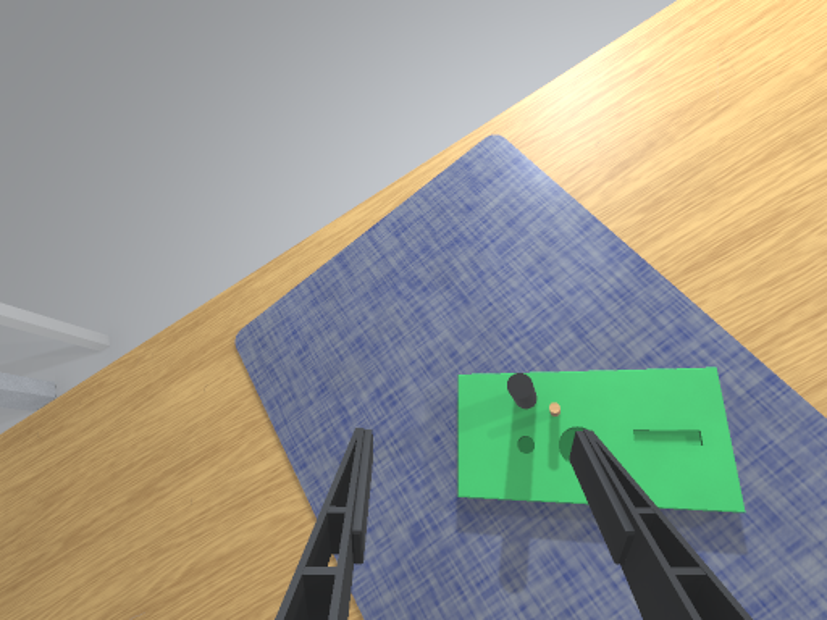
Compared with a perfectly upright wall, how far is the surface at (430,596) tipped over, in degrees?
approximately 90°
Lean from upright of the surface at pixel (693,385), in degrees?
approximately 90°
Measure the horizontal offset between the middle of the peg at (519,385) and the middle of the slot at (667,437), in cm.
approximately 7.4 cm
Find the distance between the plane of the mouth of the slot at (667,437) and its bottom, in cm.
approximately 0.3 cm
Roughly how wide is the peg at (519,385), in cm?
approximately 1.3 cm
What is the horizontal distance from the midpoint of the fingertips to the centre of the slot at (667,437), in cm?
approximately 7.8 cm
